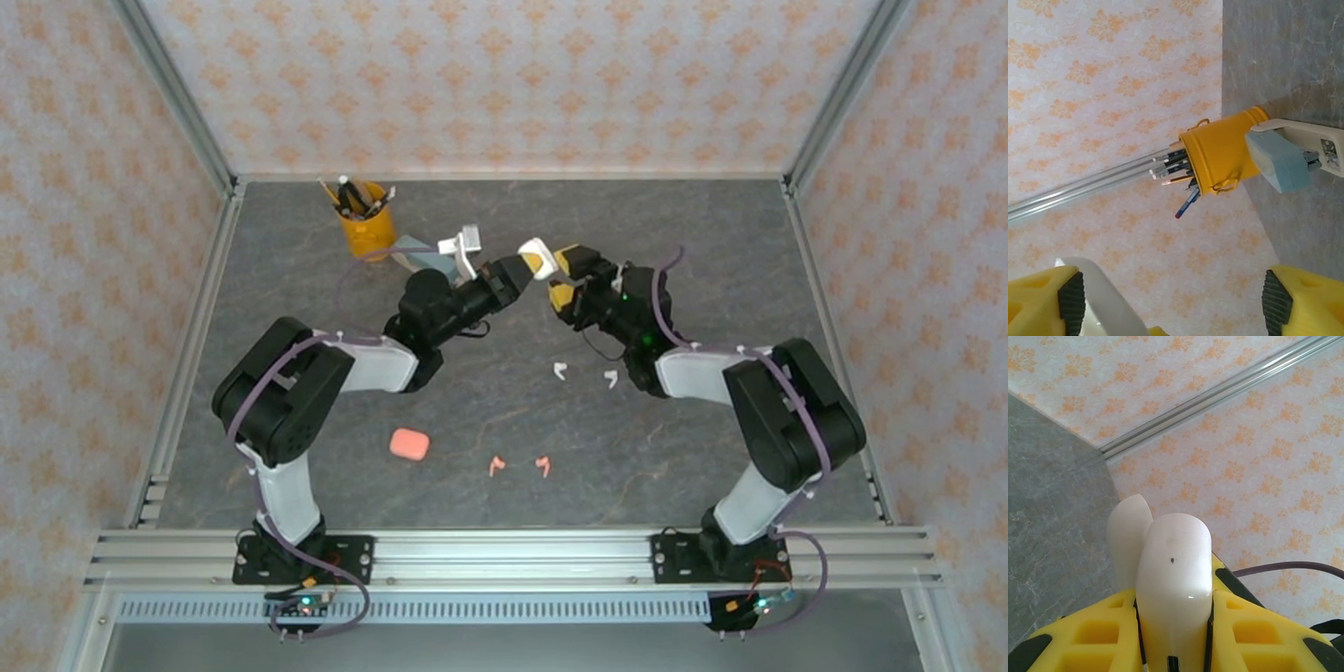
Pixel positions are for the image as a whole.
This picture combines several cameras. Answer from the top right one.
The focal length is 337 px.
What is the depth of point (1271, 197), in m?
0.556
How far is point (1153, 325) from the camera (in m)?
0.708
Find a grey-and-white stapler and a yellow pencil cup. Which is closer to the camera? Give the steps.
Grey-and-white stapler: pixel (1297, 152), depth ≈ 27.3 cm
Yellow pencil cup: pixel (1220, 152), depth ≈ 42.6 cm
Depths: 27.3 < 42.6
Closer: grey-and-white stapler
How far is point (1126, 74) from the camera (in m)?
0.571
